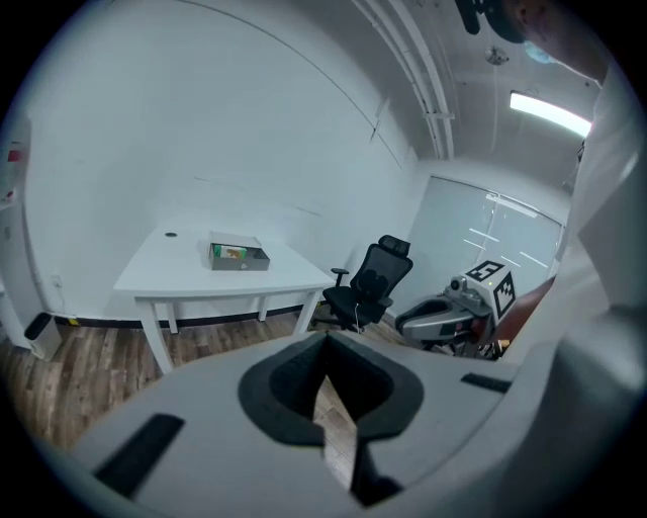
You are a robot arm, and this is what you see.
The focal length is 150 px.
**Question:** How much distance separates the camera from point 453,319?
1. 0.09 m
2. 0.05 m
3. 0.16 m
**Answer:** 3

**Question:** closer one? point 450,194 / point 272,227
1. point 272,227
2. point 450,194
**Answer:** 1

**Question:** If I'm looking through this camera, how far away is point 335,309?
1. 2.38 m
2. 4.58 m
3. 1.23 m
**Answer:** 3

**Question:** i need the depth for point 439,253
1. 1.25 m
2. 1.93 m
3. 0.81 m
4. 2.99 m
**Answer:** 2

